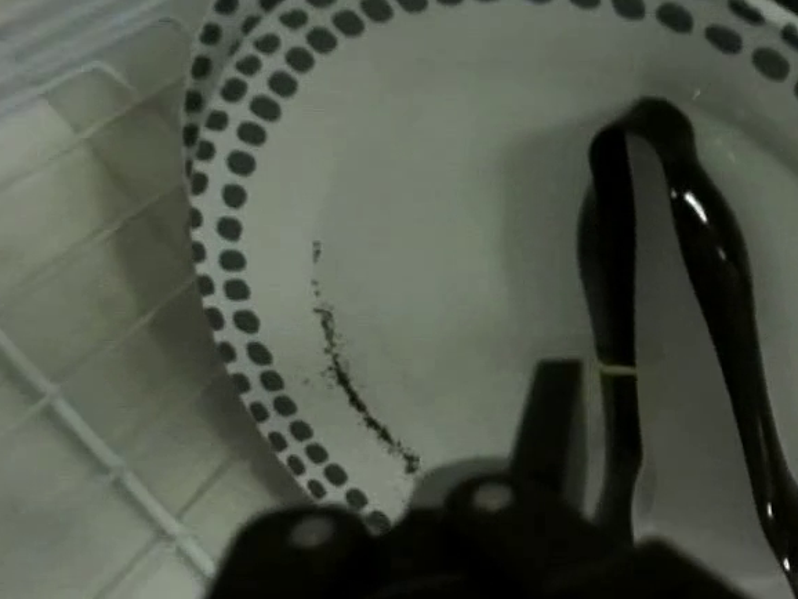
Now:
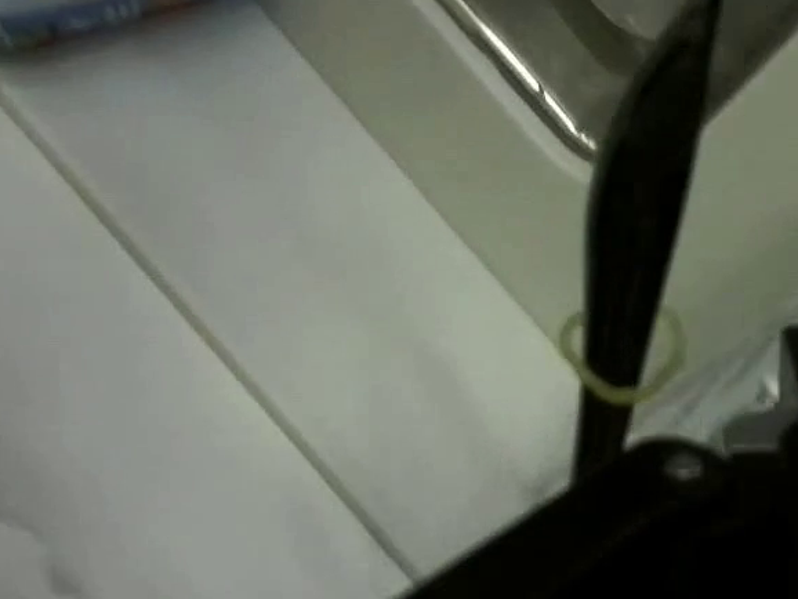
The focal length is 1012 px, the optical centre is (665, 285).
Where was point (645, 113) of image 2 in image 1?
moved
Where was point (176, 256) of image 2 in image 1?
out of view
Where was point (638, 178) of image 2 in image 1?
moved
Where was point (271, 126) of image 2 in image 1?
out of view
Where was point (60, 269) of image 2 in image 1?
out of view
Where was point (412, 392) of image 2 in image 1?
out of view
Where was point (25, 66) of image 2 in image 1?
out of view
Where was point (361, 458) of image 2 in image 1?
out of view
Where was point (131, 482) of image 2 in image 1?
out of view
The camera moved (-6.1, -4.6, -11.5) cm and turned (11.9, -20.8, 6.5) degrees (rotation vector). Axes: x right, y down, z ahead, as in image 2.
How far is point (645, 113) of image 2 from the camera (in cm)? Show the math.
In image 1: it moved, so can't triangulate
Depth ≈ 15.0 cm
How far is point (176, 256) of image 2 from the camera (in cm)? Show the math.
In image 1: out of view, so can't triangulate
Depth ≈ 45.5 cm
